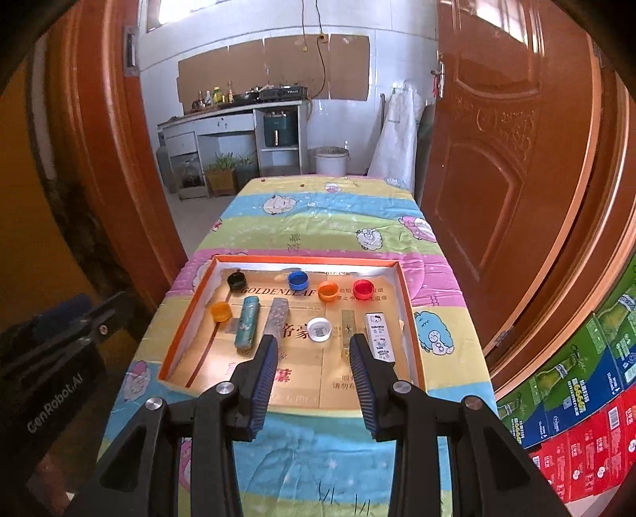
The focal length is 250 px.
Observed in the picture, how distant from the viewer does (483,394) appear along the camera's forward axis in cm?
22.7

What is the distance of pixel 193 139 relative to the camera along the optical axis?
4.963 ft

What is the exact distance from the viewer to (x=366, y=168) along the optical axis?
2023 mm

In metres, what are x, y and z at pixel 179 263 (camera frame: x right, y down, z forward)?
(-0.265, -0.028, 0.421)

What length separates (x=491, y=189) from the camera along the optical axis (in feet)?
1.885

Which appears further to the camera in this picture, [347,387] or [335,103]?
[335,103]

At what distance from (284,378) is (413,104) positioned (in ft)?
5.177

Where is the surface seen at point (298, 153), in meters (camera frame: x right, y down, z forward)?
(-0.139, -0.971, 1.728)

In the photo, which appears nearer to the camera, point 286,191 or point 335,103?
point 286,191

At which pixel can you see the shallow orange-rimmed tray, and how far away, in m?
(187,314), 0.298 m

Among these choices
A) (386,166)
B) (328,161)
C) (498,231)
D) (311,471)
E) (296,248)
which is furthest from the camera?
(328,161)

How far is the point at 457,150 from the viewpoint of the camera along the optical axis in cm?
73.6

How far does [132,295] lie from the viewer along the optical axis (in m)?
0.310

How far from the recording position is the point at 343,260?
0.369m

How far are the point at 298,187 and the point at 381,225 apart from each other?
0.941 ft

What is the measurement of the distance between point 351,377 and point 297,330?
0.094 meters

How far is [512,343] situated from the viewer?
53.2 centimetres

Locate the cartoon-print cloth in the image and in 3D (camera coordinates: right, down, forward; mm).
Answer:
(318, 223), at (5, -114, 506)

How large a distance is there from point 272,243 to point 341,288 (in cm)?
17.3
